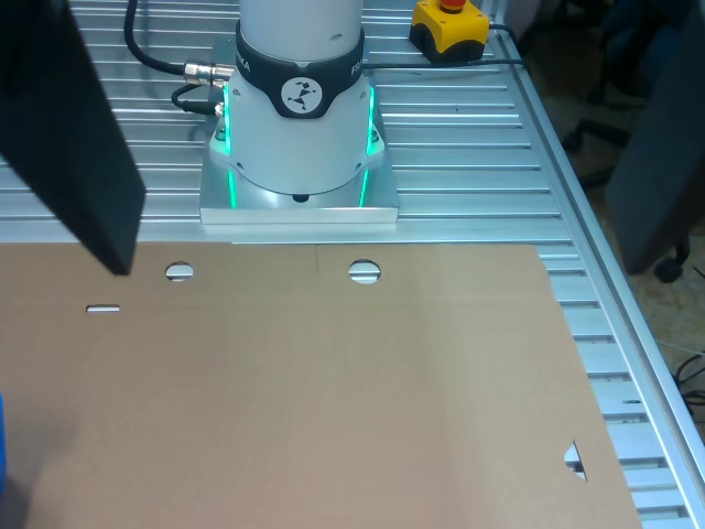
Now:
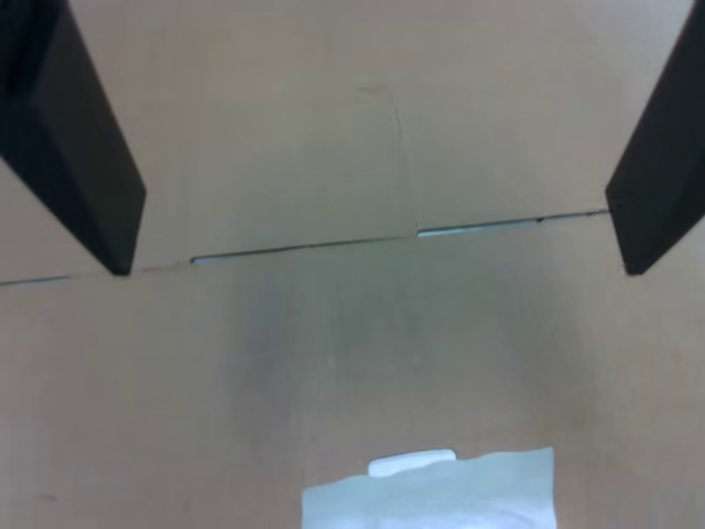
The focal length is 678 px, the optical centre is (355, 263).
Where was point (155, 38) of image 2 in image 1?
out of view
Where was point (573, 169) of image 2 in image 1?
out of view
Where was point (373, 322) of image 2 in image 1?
out of view
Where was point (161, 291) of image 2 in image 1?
out of view
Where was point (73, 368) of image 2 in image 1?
out of view
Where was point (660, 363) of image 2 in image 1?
out of view
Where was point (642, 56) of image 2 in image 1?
out of view
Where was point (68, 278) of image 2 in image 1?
out of view
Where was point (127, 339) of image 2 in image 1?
out of view
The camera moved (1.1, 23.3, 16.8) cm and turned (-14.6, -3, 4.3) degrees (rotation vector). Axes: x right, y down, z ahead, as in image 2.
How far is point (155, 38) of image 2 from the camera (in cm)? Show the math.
Same point in image 1: out of view, so can't triangulate
Depth ≈ 30.6 cm
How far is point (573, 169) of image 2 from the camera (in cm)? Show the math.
Same point in image 1: out of view, so can't triangulate
Depth ≈ 27.4 cm
